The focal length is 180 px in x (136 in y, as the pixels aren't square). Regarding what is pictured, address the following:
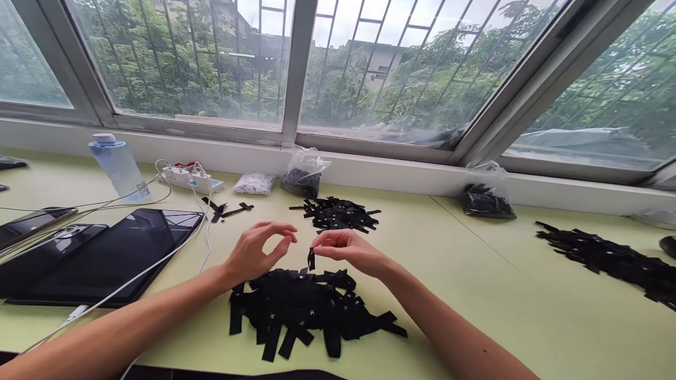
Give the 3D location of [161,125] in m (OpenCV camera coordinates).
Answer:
(-0.661, -0.320, 0.541)

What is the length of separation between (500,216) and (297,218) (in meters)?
0.69

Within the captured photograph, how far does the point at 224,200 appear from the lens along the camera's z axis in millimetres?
470

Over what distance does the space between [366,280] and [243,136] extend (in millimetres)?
700

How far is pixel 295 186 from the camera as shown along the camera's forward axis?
1.733ft

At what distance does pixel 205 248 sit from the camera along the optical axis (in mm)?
333

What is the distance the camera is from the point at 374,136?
2.937 feet

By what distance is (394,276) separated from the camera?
0.32 m

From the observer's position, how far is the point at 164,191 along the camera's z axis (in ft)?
1.52

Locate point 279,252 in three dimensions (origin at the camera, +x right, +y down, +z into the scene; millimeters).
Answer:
(-90, 126, 274)

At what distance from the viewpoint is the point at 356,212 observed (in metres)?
0.54

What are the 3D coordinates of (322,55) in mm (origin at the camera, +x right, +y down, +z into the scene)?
(-410, -4907, 4644)

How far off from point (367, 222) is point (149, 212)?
2.081 feet

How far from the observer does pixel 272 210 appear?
494 millimetres

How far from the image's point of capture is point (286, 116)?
0.57m
